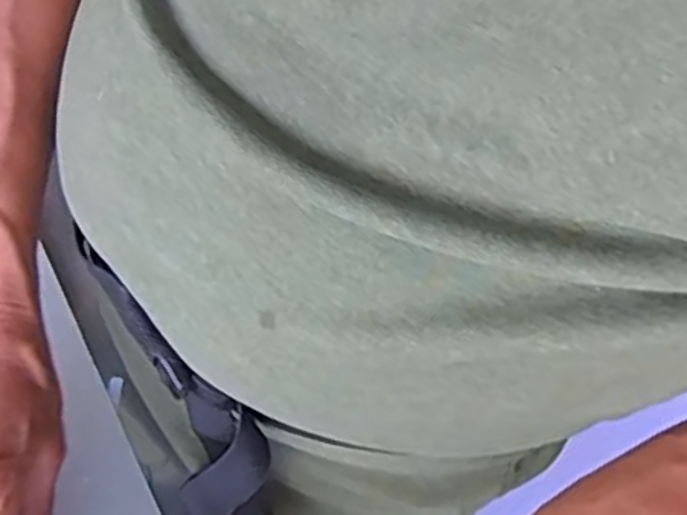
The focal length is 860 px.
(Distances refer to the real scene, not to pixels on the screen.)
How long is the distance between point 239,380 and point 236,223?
6.3cm

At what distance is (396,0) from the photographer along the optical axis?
0.226 m

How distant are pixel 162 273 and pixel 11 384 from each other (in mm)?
113

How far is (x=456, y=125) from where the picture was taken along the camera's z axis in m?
0.251

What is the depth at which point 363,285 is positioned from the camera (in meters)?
0.275

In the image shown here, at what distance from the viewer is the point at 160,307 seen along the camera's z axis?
12.24 inches

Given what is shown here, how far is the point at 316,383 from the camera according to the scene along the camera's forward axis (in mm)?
301

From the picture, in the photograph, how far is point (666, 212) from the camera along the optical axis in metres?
0.223

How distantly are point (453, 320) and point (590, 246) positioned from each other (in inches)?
1.80

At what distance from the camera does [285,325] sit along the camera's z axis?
0.288m

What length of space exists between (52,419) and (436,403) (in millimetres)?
178

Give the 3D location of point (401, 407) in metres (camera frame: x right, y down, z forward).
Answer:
(0.018, 0.051, 0.310)

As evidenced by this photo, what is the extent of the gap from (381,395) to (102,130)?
0.443ft

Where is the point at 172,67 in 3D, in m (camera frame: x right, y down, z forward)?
(-0.053, -0.060, 0.263)

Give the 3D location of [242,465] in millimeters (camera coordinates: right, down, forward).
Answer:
(-42, 85, 353)

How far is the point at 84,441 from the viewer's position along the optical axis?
0.442m

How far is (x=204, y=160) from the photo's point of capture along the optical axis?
27.8cm
